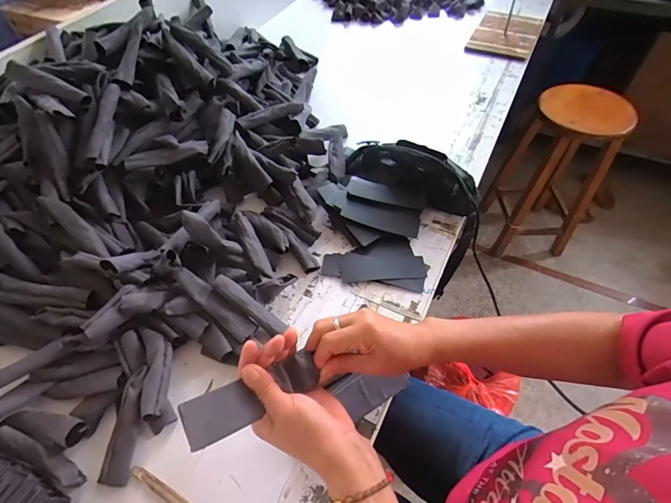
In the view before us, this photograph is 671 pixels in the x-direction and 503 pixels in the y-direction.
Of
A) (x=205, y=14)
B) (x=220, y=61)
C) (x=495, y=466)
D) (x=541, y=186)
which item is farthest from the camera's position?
(x=541, y=186)

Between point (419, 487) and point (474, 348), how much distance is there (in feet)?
1.149

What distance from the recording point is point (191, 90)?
78.5cm

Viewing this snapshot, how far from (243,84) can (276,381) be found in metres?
0.789

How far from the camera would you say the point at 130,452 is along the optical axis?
0.488 metres

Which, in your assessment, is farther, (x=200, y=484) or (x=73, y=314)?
(x=73, y=314)

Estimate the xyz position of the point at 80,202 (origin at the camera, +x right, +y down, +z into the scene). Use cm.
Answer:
(-45.6, -8.8, 65.1)

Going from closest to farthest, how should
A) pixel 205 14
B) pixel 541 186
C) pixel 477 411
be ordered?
pixel 477 411, pixel 205 14, pixel 541 186

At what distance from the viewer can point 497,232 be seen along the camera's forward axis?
1.667m

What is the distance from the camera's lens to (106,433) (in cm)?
51.5

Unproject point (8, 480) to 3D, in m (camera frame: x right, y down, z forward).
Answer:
(-0.397, 0.279, 0.441)

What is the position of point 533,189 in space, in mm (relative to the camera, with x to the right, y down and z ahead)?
(728, -229, 1372)

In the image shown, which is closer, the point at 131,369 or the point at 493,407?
the point at 131,369

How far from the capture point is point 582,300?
4.844ft

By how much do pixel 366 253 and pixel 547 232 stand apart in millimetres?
1143

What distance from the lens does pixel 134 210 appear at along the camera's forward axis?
708mm

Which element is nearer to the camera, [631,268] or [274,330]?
[274,330]

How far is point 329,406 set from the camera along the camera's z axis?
36.6cm

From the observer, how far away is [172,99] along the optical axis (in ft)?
2.318

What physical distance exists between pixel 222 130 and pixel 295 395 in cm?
59.5

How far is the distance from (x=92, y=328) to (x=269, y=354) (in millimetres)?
316

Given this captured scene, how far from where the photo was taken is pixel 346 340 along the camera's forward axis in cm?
36.8

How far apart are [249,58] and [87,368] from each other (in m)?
0.765
